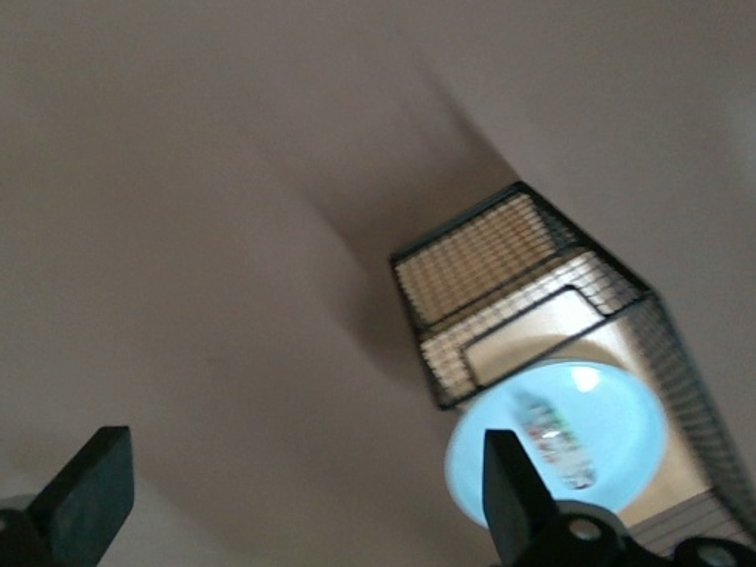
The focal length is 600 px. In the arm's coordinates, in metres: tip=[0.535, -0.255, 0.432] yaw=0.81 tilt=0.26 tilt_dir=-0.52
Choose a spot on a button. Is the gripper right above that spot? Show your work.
Button: pixel (556, 427)
Where the gripper would land: (303, 150)
Gap right in the picture ≈ 0.208 m
Gap up in the picture ≈ -0.219 m
Picture right, in the arm's axes = (cos(yaw), sin(yaw)) = (cos(0.81), sin(0.81)) = (0.689, 0.724)
Picture up, in the arm's axes = (-sin(yaw), cos(yaw)) = (-0.724, 0.689)
Move = gap right × picture right + gap up × picture up = 0.208 × (0.689, 0.724) + (-0.219) × (-0.724, 0.689) = (0.302, 0.000) m
Target = tip + move = (0.535, -0.255) + (0.302, 0.000) = (0.837, -0.255) m
Distance to move = √(0.302² + 0.000²) = 0.302 m
Lined up (within 0.02 m)? 0.302 ≥ 0.02, so no
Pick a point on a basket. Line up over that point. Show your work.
Basket: pixel (495, 264)
Where the gripper would land: (303, 150)
Gap right in the picture ≈ 0.159 m
Gap up in the picture ≈ -0.082 m
Picture right, in the arm's axes = (cos(yaw), sin(yaw)) = (cos(0.81), sin(0.81)) = (0.689, 0.724)
Picture up, in the arm's axes = (-sin(yaw), cos(yaw)) = (-0.724, 0.689)
Move = gap right × picture right + gap up × picture up = 0.159 × (0.689, 0.724) + (-0.082) × (-0.724, 0.689) = (0.169, 0.059) m
Target = tip + move = (0.535, -0.255) + (0.169, 0.059) = (0.704, -0.196) m
Distance to move = √(0.169² + 0.059²) = 0.179 m
Lined up before the move (within 0.02 m)? 0.179 ≥ 0.02, so no
